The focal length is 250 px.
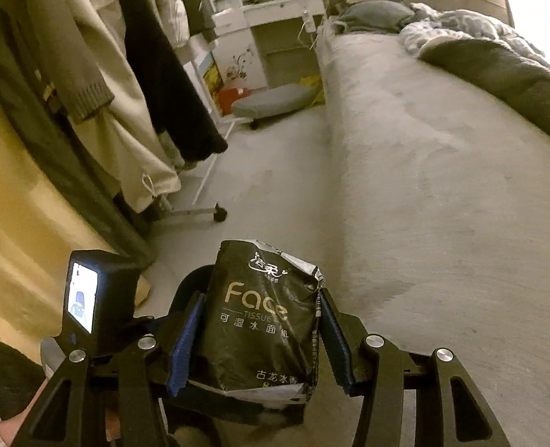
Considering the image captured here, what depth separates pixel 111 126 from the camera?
0.404 metres

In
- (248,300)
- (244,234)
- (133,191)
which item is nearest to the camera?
(248,300)

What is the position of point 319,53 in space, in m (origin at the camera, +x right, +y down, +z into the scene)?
(0.256, -0.935, 1.127)

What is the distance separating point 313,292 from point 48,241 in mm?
594

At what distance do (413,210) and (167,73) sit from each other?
1.751 ft

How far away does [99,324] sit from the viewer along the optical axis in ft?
0.375

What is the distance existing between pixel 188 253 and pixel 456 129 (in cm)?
77.9

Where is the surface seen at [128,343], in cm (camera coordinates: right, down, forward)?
(-9.8, 8.1, 13.2)

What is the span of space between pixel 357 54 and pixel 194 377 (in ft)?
2.299

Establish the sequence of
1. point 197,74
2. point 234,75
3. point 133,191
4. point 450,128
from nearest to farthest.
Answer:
point 450,128 → point 133,191 → point 197,74 → point 234,75

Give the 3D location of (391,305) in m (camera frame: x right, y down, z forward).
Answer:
(0.072, 0.049, 0.135)

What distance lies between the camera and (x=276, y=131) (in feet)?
3.859

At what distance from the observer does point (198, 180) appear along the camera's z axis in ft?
3.256

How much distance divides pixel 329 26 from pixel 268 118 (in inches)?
25.27

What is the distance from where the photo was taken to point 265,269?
10.7 centimetres

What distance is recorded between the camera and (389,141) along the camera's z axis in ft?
0.770

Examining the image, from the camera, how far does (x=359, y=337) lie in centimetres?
7.7

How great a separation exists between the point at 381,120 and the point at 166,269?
29.26 inches

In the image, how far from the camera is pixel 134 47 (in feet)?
1.244

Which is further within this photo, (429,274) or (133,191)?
(133,191)

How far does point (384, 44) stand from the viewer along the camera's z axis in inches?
21.77

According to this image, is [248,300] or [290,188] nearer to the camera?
[248,300]

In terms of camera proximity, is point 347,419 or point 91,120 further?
point 91,120
